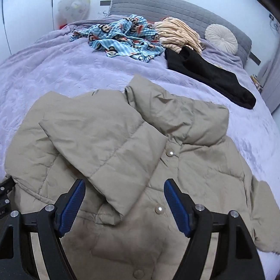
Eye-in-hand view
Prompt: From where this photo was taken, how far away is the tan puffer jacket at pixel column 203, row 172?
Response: 21.9 centimetres

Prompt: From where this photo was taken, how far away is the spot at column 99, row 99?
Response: 22.8 centimetres

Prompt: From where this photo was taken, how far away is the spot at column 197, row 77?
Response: 43.0 centimetres

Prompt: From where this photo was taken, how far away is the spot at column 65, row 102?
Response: 19.5 centimetres

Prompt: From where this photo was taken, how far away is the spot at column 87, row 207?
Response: 14.5 centimetres

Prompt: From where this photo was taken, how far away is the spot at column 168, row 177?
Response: 20.4 centimetres

